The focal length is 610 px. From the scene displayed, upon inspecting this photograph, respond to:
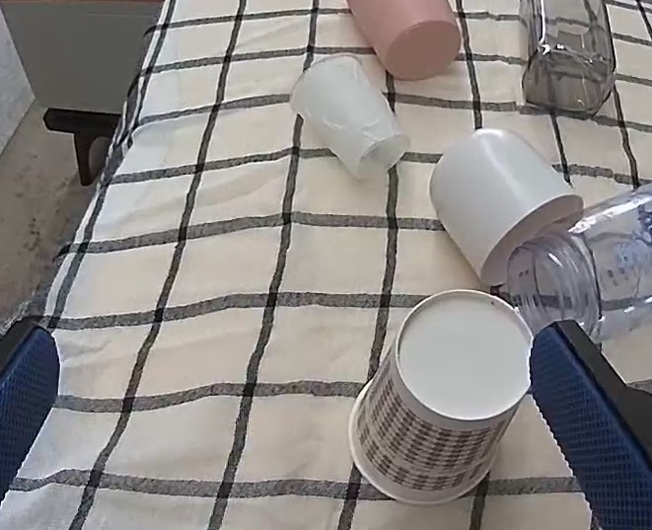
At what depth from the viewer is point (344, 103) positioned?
1.112ft

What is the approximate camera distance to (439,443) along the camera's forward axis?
0.21 metres

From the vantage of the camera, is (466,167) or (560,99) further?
(560,99)

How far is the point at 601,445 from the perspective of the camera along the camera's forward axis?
0.09 m

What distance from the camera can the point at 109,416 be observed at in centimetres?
27.8

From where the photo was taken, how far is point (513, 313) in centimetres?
21.7

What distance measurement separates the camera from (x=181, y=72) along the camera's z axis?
41.3 centimetres

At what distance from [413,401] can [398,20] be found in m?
0.27

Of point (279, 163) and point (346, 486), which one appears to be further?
point (279, 163)

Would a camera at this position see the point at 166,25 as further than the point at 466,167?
Yes

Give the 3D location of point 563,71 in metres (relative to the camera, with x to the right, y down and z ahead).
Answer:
(0.160, -0.123, 0.366)

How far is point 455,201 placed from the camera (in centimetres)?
30.4

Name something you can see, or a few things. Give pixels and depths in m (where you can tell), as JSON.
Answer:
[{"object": "clear printed cup", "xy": [630, 259]}, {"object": "pink cup", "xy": [396, 1], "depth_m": 0.375}, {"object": "clear glass", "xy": [565, 61]}, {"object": "checked paper cup", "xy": [438, 413], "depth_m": 0.197}, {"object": "small white cup", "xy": [349, 114], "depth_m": 0.338}]

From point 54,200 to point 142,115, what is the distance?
25.65 inches

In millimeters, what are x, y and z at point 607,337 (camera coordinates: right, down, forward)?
(138, 40, 276)

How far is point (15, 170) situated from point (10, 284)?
0.25 metres

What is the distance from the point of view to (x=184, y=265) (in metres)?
0.33

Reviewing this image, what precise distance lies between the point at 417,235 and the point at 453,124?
9.6 centimetres
